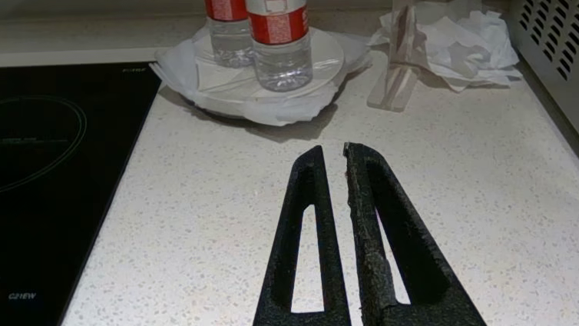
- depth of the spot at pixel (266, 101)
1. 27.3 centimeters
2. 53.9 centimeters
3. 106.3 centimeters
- 2
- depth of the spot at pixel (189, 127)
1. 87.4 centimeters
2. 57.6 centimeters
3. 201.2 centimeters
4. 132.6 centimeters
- 2
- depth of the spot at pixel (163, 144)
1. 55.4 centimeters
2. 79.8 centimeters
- 1
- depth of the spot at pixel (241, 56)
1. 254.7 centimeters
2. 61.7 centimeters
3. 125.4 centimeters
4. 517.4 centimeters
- 2
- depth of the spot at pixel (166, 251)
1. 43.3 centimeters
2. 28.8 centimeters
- 1
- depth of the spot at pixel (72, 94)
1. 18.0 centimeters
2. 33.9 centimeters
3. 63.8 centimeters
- 3
